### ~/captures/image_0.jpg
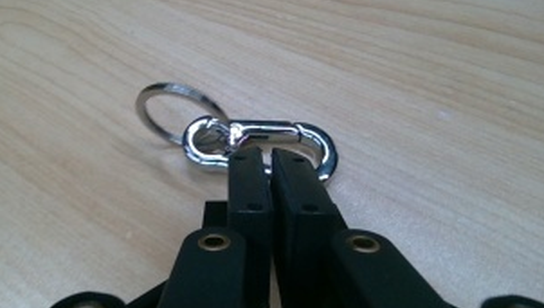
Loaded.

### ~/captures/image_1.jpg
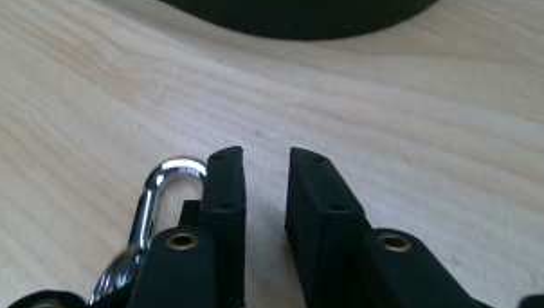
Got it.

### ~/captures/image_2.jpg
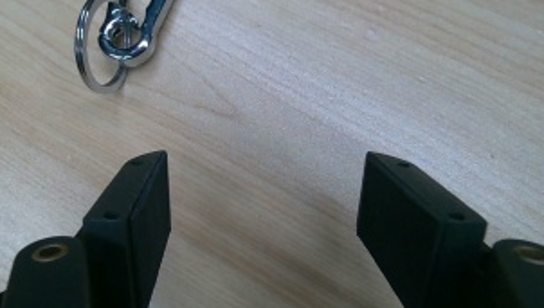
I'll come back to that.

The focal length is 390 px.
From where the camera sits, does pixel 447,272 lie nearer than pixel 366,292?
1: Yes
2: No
1
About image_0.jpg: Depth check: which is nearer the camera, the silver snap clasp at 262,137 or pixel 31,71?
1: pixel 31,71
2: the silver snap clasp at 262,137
2
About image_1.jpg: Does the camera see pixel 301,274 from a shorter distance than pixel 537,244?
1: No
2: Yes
2
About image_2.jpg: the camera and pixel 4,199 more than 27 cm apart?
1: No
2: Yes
1
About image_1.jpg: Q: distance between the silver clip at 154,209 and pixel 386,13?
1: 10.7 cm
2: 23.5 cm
1
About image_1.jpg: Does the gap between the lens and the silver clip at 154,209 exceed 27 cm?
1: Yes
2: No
2
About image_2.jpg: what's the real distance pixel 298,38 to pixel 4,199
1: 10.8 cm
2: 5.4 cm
1
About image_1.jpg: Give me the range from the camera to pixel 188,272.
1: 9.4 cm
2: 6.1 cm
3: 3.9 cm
2
